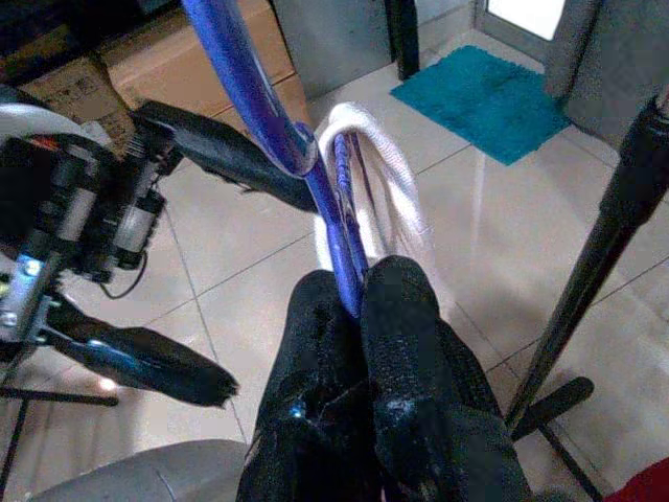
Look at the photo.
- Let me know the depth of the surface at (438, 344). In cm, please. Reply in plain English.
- That's 6.7 cm.
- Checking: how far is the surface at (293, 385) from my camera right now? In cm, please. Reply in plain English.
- 6.3 cm.
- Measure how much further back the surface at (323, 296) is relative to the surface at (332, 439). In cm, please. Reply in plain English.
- 2.0 cm.
